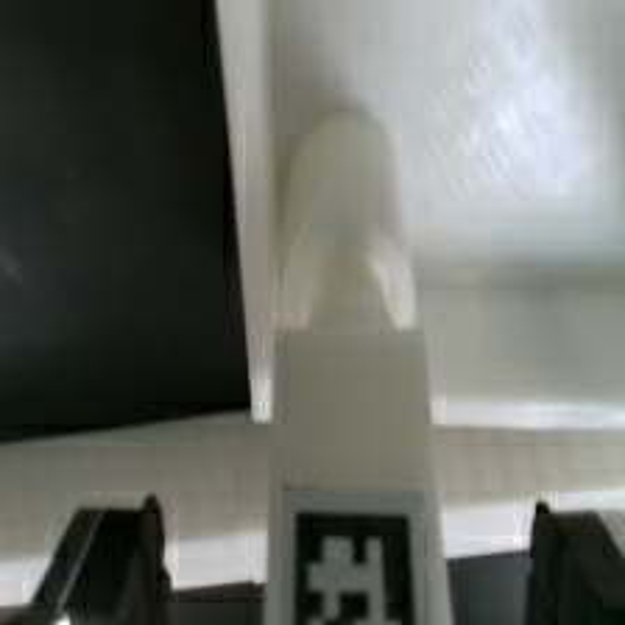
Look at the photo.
The camera is separated from the surface at (414, 470) by 3.1 inches.
In this image, the depth of the surface at (601, 383) is roughly 5.1 inches.
Comparing how far the surface at (32, 339) and the surface at (294, 101) are from the camera, the nearer is the surface at (294, 101).
The distance of the surface at (327, 408) from the surface at (601, 383) is about 3.6 inches.
